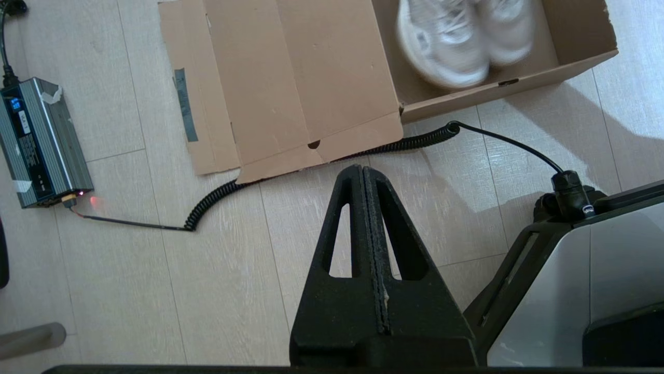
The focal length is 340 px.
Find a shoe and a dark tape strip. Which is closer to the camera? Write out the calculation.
Shoe: at (439, 32), depth ≈ 53.7 cm
Dark tape strip: at (180, 81), depth ≈ 66.9 cm
Compare the depths: 53.7 < 66.9
Closer to the camera: shoe
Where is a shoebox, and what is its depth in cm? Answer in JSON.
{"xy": [301, 89], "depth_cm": 59.1}
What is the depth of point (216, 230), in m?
0.662
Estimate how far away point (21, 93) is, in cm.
64.3
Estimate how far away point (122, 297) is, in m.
0.682
